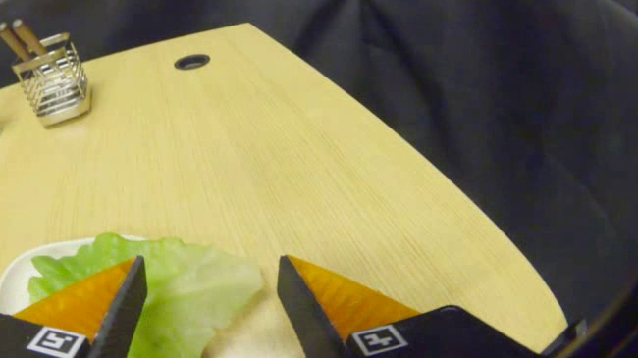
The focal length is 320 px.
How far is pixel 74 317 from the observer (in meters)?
0.075

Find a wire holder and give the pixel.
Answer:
(55, 81)

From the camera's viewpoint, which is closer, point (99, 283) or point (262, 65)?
point (99, 283)

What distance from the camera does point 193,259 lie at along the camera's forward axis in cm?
18.2

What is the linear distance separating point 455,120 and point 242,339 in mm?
700

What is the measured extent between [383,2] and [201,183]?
69.9 centimetres

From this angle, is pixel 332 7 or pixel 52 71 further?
pixel 332 7

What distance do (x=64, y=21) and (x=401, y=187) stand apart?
0.752 meters

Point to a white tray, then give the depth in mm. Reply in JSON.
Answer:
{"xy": [18, 282], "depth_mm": 142}

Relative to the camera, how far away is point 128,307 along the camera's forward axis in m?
0.103

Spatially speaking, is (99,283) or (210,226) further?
(210,226)

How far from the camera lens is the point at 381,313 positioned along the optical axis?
0.348ft

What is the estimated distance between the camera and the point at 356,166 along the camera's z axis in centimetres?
28.7

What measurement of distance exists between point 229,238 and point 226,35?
51.0 centimetres

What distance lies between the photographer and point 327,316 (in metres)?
0.104

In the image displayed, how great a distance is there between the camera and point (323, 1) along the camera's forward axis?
717 millimetres

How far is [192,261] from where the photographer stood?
181mm

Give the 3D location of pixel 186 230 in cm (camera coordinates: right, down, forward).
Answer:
(-9.7, 4.8, 22.4)

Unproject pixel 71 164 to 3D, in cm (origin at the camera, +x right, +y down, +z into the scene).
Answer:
(-25.5, -0.7, 25.8)
